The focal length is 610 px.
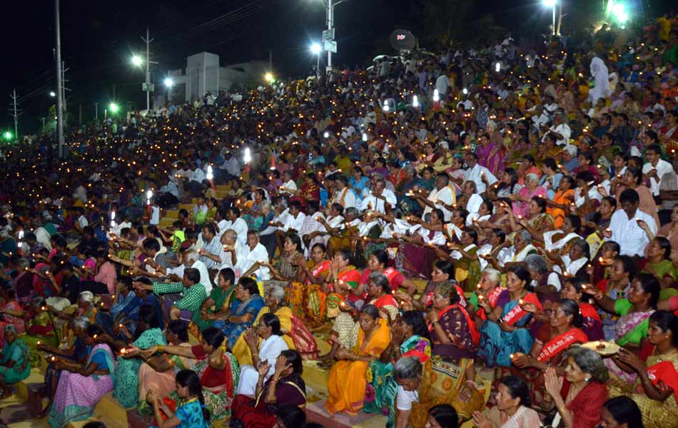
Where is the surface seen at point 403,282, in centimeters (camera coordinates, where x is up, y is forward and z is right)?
(-74, 665, 70)

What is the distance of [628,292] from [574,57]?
34.8ft

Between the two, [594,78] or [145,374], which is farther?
[594,78]

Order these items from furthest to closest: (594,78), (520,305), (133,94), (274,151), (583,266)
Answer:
(133,94) → (274,151) → (594,78) → (583,266) → (520,305)

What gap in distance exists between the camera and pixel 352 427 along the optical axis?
5.12 m

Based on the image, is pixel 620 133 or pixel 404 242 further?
pixel 620 133

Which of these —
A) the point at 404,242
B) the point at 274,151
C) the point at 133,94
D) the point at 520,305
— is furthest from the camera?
the point at 133,94

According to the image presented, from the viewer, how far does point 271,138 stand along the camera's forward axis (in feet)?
55.9

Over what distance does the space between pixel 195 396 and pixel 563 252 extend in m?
4.04

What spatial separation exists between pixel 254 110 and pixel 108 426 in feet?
55.9

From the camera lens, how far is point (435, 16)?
32.7 m

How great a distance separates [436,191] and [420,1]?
3026 cm

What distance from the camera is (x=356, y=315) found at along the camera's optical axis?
223 inches

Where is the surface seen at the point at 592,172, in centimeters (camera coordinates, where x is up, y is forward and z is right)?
(55, 825, 340)

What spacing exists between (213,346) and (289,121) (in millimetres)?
13147

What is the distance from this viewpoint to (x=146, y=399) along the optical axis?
5.18 meters

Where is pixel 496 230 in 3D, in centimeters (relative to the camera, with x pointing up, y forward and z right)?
(-18, 700, 179)

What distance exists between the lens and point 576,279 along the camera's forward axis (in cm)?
528

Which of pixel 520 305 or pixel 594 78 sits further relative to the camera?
pixel 594 78

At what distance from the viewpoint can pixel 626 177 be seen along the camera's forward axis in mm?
7117

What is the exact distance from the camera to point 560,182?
26.6 feet

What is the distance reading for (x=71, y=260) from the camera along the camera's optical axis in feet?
35.1

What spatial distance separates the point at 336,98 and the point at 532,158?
10.3 metres
